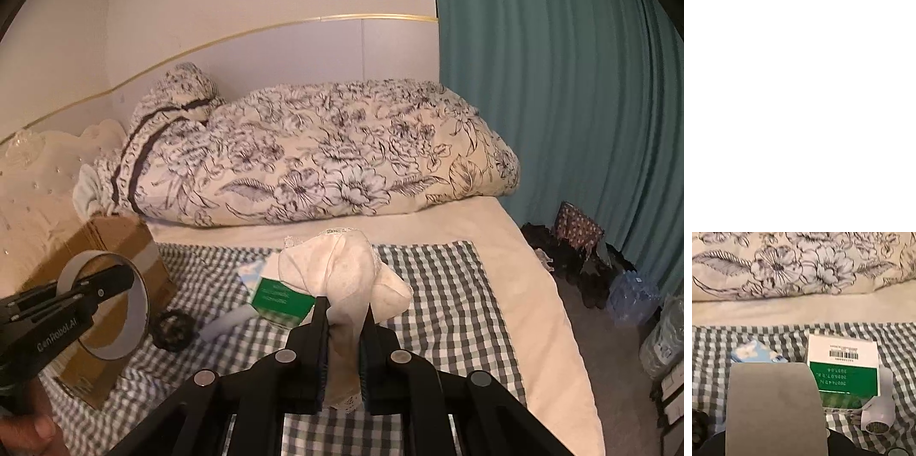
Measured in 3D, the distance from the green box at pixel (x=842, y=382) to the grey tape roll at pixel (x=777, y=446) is 22.8 centimeters.
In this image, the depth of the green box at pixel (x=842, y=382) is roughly 29.3 centimeters.
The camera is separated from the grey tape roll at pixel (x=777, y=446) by 7.1 centimeters.
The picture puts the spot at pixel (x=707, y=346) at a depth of 41.2 centimeters.
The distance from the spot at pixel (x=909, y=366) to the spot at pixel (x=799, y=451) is 39.1 centimeters.
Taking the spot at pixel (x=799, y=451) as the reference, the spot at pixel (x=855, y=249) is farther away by 47.8 centimeters.
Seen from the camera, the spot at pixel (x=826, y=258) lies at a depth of 52.1 centimeters.
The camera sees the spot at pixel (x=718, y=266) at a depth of 45.3 centimeters.
